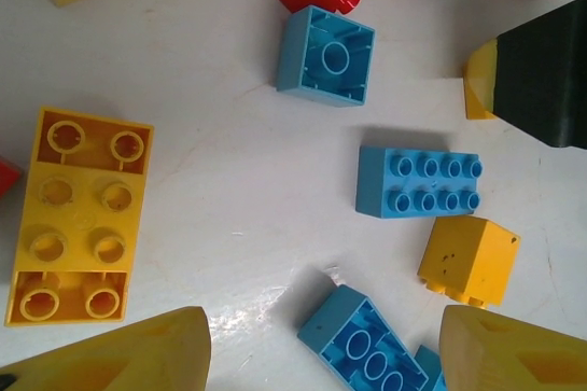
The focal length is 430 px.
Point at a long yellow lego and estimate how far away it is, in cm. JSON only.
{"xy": [74, 220], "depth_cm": 12.4}
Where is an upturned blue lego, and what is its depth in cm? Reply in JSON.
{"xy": [371, 354], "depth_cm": 18.6}
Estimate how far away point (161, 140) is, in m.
0.154
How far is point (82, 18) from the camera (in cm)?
13.8
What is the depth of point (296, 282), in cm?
18.9
